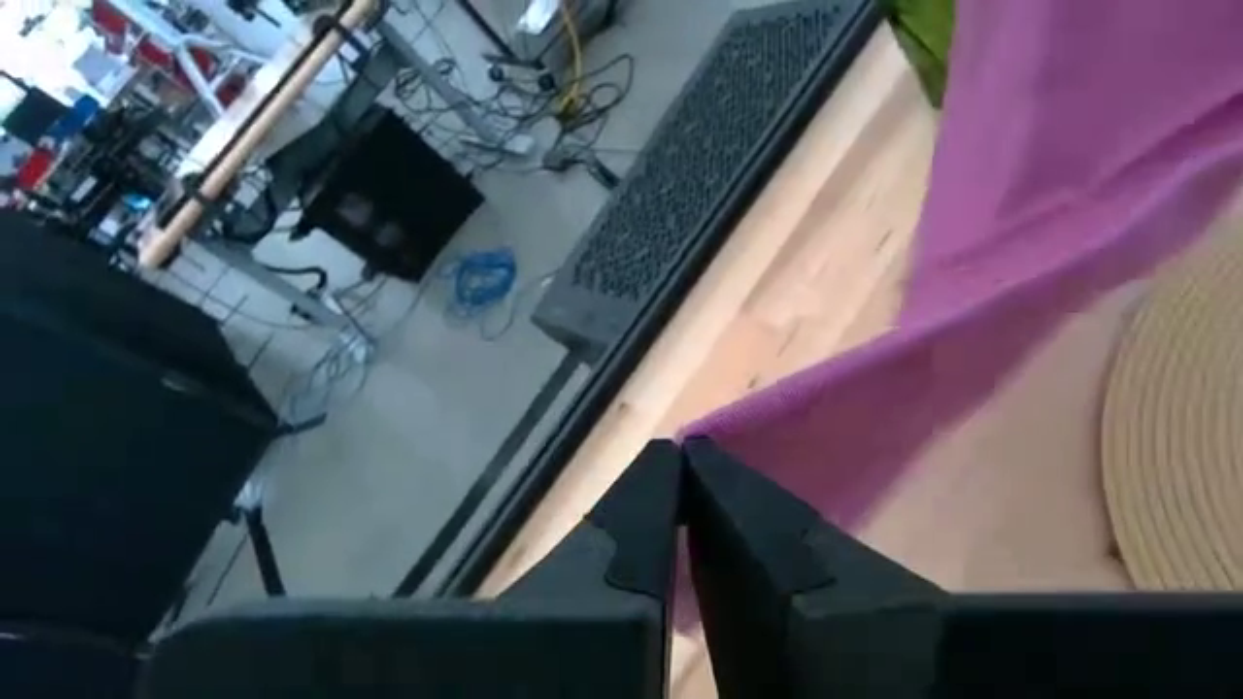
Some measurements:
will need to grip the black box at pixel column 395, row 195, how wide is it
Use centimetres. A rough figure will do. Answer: About 48 centimetres.
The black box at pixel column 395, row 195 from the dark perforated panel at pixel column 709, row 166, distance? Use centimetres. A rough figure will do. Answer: About 186 centimetres.
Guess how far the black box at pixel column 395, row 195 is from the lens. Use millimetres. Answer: About 2366 millimetres.
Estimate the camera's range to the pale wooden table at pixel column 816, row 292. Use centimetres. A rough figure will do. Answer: About 44 centimetres.
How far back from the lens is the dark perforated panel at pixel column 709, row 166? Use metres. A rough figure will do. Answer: About 0.83 metres.
